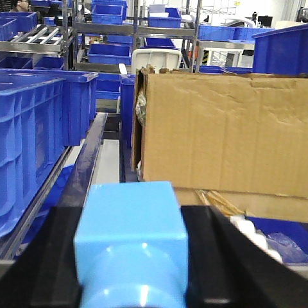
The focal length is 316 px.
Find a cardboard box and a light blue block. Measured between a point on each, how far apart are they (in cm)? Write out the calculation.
Cardboard box: at (233, 128), depth ≈ 42.4 cm
Light blue block: at (130, 211), depth ≈ 9.3 cm
Difference in the image plane ≈ 14.3 cm
Depth difference = 42.4 - 9.3 = 33.1 cm
Straight-line distance = sqrt(difference in the image plane^2 + depth difference^2) = sqrt(14.3^2 + 33.1^2) = 36.1 cm
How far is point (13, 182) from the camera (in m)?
0.371
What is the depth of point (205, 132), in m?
0.428
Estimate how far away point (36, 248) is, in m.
0.087
